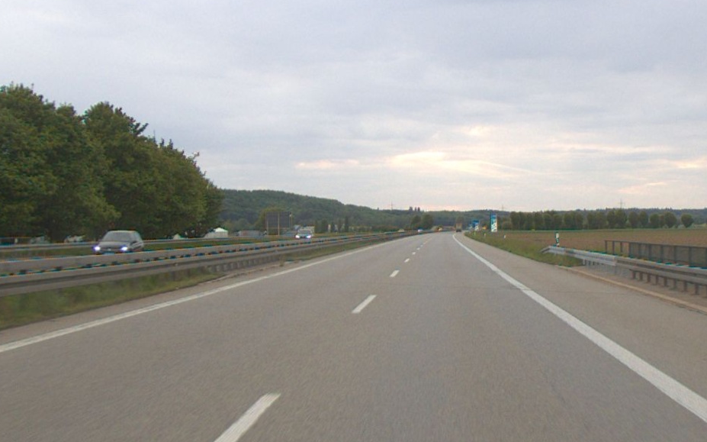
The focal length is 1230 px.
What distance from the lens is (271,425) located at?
983 cm

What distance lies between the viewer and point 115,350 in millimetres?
16213

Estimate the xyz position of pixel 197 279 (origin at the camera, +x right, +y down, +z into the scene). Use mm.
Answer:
(-4440, 1588, 35743)

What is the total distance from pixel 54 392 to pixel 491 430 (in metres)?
4.53

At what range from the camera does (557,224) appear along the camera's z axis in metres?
59.1

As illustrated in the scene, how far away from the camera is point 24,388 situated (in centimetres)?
1217

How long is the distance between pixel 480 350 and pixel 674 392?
4.60 metres

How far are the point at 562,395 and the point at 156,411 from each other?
3.76m

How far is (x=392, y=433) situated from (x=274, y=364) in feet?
16.2

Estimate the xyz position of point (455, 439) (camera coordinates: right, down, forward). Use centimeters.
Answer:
(77, 157, 926)

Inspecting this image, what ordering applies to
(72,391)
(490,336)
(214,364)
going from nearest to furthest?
(72,391) < (214,364) < (490,336)

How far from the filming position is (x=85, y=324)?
20.2 meters

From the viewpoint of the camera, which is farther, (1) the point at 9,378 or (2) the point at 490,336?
(2) the point at 490,336

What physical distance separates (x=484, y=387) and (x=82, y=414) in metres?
3.94

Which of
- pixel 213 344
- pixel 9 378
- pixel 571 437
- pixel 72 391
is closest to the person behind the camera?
pixel 571 437

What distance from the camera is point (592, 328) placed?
19.6 metres

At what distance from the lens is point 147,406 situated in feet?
35.7

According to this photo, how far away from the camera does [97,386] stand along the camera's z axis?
12.4 meters

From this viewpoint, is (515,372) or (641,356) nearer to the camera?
(515,372)

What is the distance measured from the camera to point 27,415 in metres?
10.5

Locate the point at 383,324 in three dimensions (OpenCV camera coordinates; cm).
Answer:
(50, 163, 2050)

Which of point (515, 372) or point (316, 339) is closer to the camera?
point (515, 372)

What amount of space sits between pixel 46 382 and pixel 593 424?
227 inches
